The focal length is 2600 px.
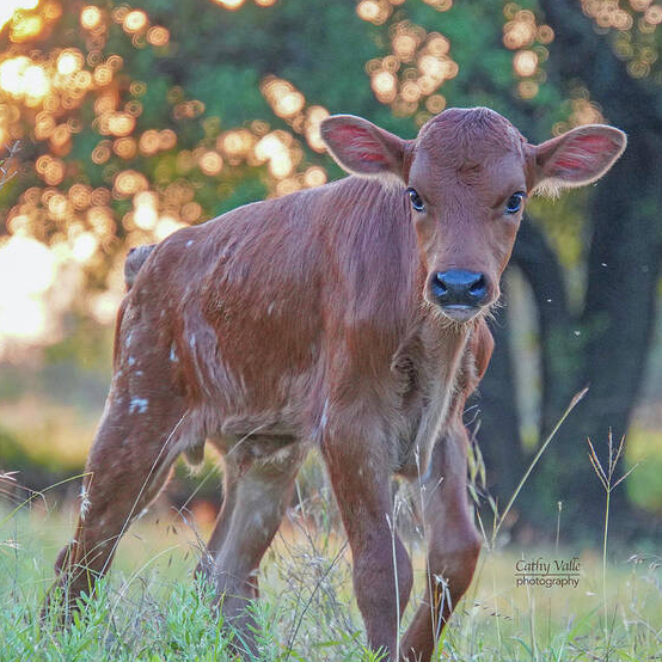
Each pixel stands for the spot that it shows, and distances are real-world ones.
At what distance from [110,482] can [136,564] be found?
50cm

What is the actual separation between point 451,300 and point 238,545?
298 centimetres

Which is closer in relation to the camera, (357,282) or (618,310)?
(357,282)

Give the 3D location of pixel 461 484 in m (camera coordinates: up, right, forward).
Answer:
(-0.59, 0.50, 9.98)

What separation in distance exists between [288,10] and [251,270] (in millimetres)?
15235

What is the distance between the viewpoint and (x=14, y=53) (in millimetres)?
26031

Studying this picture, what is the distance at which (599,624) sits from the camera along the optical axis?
12.6 metres

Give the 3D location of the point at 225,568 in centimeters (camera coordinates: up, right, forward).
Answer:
(-104, -46, 1138)

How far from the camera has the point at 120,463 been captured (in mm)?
10948

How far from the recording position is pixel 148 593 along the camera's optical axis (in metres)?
8.82

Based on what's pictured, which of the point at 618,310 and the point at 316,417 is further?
the point at 618,310

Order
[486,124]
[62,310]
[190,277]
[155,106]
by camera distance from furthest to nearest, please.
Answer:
1. [62,310]
2. [155,106]
3. [190,277]
4. [486,124]

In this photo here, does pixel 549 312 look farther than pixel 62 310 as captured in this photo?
No

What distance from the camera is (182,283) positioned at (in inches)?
453

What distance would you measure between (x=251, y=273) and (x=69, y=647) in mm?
3720

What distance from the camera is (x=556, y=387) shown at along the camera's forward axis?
28.2 meters

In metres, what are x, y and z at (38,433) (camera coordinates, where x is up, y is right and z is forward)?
(-1.94, -5.56, 49.42)

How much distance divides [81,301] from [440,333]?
21.6m

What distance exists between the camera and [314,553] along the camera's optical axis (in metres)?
9.66

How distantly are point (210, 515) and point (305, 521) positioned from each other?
23156 mm

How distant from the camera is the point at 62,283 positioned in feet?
112

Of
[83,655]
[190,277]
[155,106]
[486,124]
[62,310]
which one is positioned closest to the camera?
[83,655]

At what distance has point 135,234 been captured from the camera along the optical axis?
27.5m
